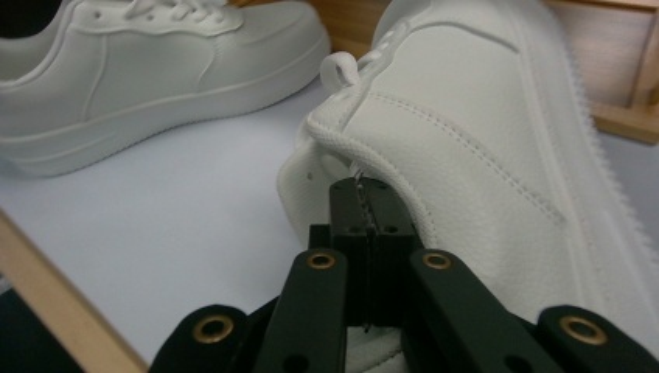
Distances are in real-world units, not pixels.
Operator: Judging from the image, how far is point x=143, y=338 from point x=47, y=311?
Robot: About 6.5 centimetres.
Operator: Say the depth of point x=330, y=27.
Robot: Approximately 37.7 centimetres.
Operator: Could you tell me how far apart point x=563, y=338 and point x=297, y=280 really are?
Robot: Around 4.5 centimetres.
